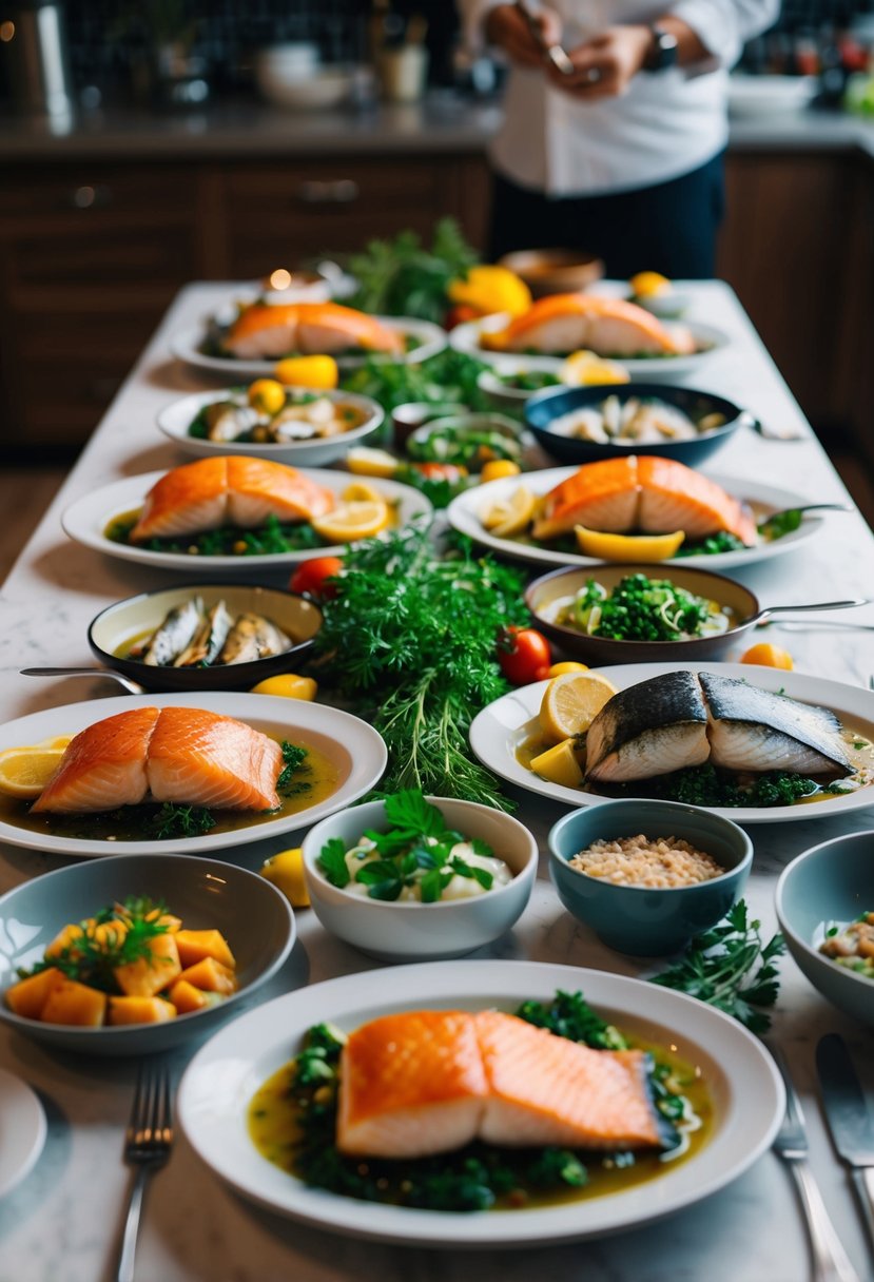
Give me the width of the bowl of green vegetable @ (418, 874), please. I'd say 14 cm.
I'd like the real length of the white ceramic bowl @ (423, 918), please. It's about 14 cm long.
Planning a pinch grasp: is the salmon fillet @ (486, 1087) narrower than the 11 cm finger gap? yes
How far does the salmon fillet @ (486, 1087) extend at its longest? close to 17 cm
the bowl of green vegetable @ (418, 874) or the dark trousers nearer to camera the bowl of green vegetable
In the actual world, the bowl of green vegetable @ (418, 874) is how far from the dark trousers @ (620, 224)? Just about 207 cm.
